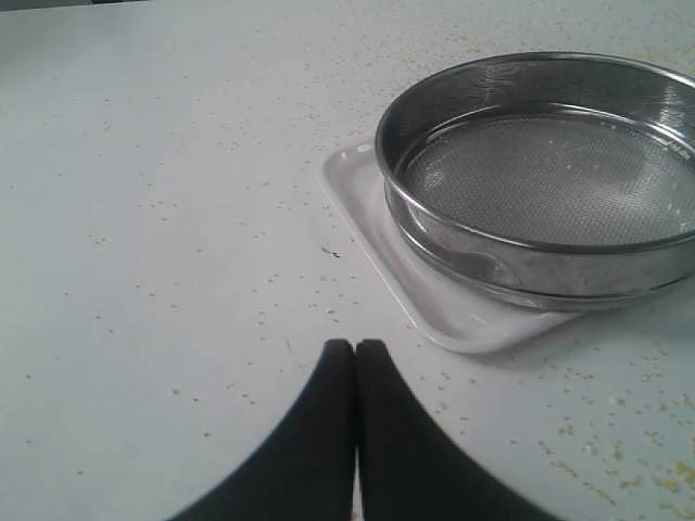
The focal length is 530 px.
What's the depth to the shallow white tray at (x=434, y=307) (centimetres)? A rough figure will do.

29

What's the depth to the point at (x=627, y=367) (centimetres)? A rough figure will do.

26

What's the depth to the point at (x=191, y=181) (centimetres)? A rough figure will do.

39

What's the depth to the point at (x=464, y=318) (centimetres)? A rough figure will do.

28

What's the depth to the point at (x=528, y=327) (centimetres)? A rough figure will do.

28

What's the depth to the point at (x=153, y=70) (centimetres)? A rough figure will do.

54

